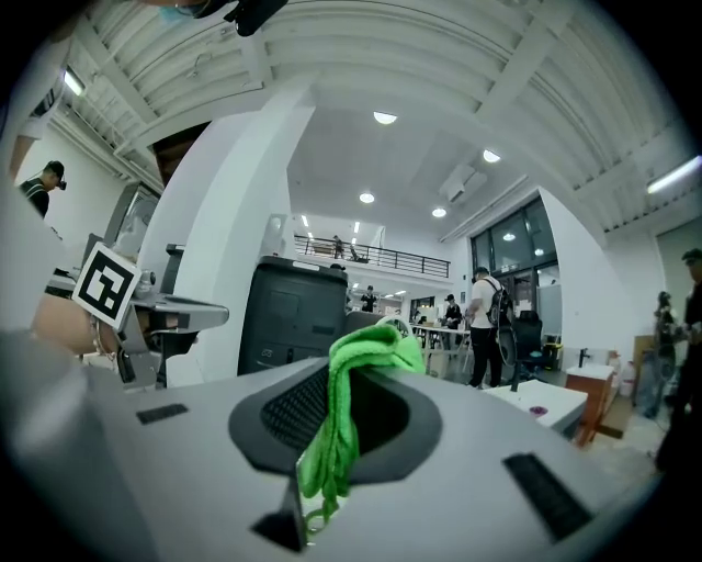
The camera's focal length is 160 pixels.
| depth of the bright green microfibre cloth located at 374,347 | 9.0 centimeters |
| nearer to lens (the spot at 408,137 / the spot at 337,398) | The spot at 337,398 |
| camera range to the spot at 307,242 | 612.3 centimeters |
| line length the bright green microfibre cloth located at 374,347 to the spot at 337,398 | 4.1 centimeters |
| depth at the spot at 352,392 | 9.3 centimeters |
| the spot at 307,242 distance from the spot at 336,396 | 636.8 centimeters |
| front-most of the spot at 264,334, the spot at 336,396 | The spot at 336,396 |
